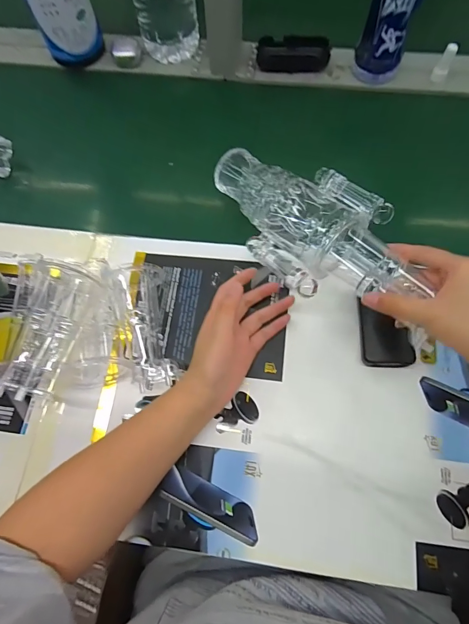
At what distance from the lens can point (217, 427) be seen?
0.388 meters

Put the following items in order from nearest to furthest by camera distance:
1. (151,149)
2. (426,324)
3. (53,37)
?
(426,324)
(53,37)
(151,149)

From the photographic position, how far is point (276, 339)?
0.423 metres

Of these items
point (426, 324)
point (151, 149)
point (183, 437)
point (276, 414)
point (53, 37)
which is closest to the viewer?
point (426, 324)

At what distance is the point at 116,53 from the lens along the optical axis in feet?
1.863

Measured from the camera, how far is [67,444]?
15.35 inches

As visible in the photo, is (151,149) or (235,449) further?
(151,149)

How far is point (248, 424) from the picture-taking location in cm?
39.0

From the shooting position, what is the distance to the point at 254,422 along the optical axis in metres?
0.391

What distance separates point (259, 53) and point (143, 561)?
2.512 feet

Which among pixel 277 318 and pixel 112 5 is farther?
pixel 112 5

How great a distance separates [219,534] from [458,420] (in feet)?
0.903

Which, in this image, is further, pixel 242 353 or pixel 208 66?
pixel 208 66

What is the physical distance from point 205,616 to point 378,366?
0.278 m

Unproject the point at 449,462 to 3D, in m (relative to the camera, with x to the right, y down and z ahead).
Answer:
(0.219, 0.154, 0.374)

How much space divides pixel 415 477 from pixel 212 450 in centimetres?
20.6

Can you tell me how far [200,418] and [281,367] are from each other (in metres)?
0.112

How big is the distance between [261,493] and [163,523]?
0.330 feet

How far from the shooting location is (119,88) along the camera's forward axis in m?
0.714

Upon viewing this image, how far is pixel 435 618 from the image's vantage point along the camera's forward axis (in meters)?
0.431

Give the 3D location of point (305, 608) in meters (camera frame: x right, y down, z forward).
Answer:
(0.066, 0.278, 0.341)

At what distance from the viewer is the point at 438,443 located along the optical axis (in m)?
0.381

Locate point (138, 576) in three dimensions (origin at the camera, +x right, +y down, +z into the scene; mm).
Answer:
(-129, 356, 488)
